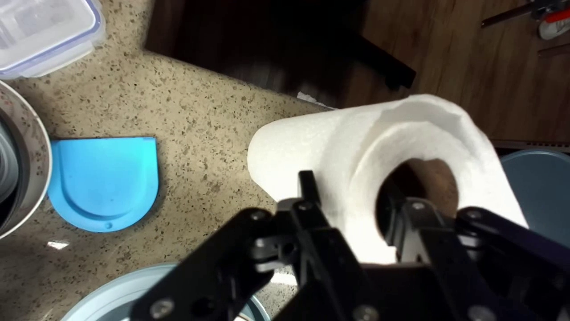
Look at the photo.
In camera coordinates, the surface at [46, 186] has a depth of 31.9 cm.
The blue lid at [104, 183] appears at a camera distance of 35.9 cm.
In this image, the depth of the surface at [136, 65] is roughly 36.2 cm.
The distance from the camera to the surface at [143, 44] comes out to 36.4 cm.
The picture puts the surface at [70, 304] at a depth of 36.5 cm.
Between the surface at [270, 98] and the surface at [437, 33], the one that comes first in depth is the surface at [270, 98].
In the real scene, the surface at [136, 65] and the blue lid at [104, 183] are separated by 13.4 cm, point to point.
